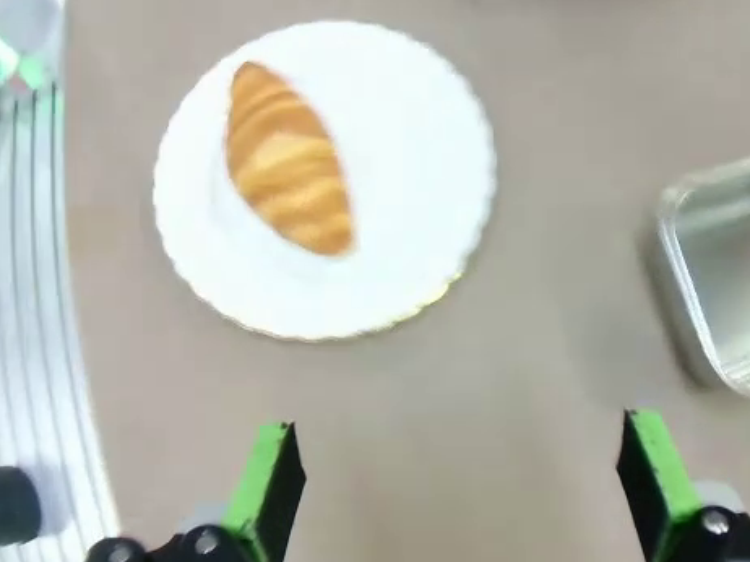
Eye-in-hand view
**Question:** I'm trying to figure out if the white plate at pixel (401, 114) or the bread at pixel (283, 159) is closer to the camera. Which?
Options: the bread | the white plate
**Answer:** the bread

**Question:** Width of the bread at pixel (283, 159) please.
Options: 6 centimetres | 13 centimetres
**Answer:** 6 centimetres

